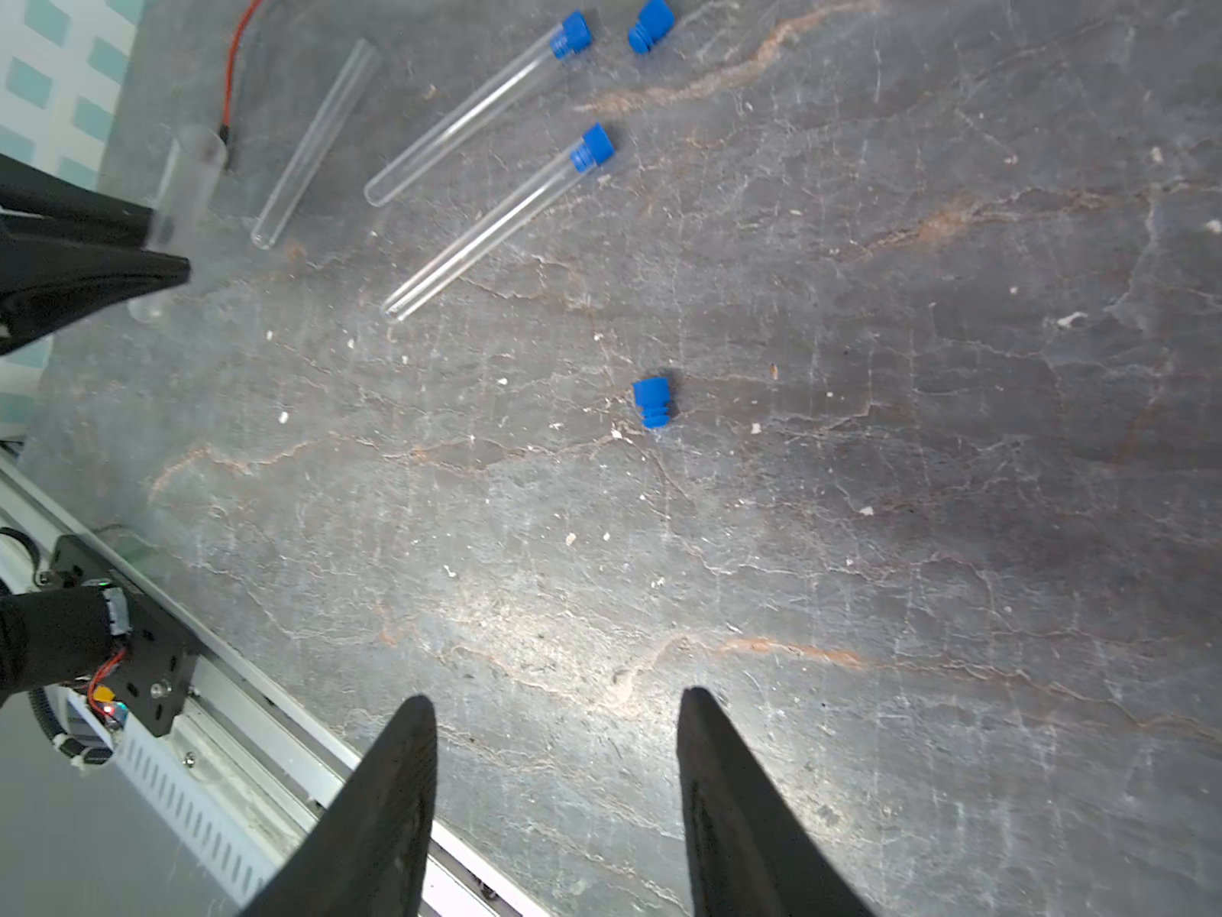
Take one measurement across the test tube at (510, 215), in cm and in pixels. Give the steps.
Physical size ≈ 16.2 cm
Edges: (388, 316), (607, 136)
Size in pixels = √((607 - 388)² + (316 - 136)²) = 283 px
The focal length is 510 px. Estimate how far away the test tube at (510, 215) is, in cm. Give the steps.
Distance from the camera = focal length × physical size / size in pixels = 510 × 16.2 / 283 = 29.2 cm
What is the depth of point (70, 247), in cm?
20.0
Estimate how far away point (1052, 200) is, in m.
0.196
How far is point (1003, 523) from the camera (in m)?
0.193
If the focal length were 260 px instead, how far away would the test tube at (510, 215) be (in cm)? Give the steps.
Distance from the camera = focal length × physical size / size in pixels = 260 × 16.2 / 283 = 14.9 cm
